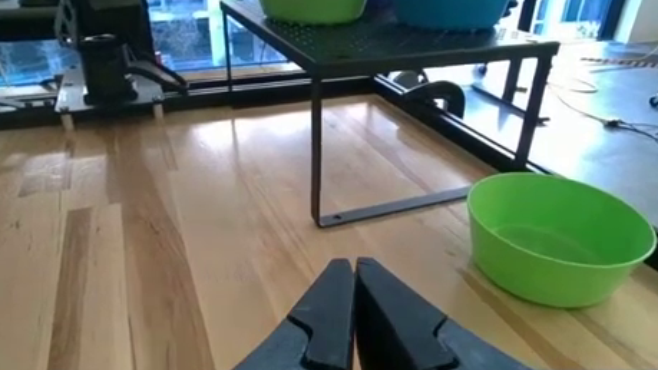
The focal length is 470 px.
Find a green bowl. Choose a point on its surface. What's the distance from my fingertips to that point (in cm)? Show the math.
Where the fingertips would meet: at (356, 278), depth ≈ 10.9 cm
Green bowl: at (564, 240), depth ≈ 36.6 cm
Ahead = object depth - fingertip depth = 36.6 - 10.9 = 25.7 cm
Right of the fingertips ≈ 18.9 cm
Down from the fingertips ≈ 1.4 cm
Total distance = sqrt(ahead^2 + right^2 + down^2) = sqrt(25.7^2 + 18.9^2 + 1.4^2) = 31.9 cm
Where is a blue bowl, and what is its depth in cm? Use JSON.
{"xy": [442, 2], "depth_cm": 39.3}
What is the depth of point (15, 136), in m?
0.538
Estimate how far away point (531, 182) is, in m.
0.372
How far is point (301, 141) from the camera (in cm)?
54.1
